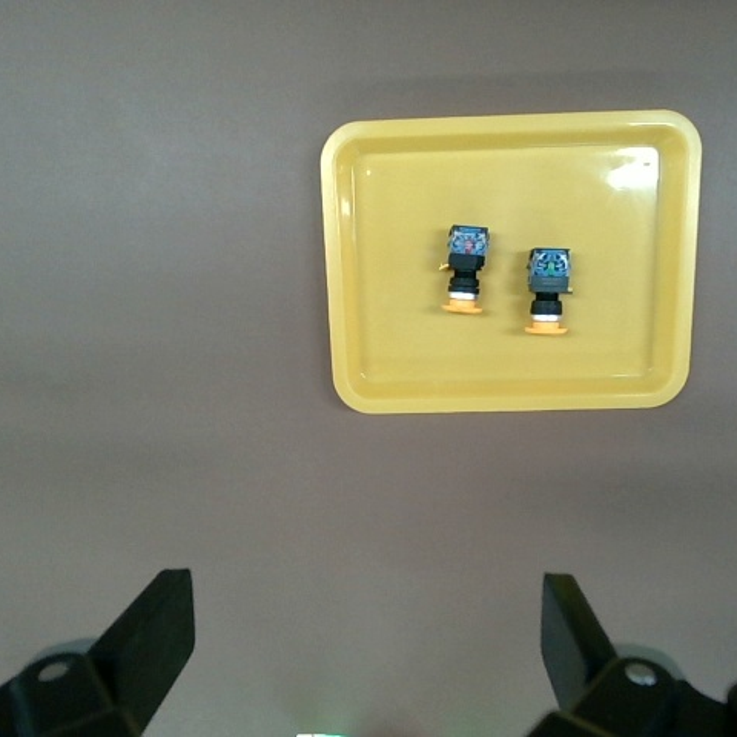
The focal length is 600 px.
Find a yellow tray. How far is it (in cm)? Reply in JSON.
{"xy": [601, 185], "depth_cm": 54.6}
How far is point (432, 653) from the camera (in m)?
0.647
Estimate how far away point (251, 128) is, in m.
0.547
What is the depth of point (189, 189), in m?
0.560
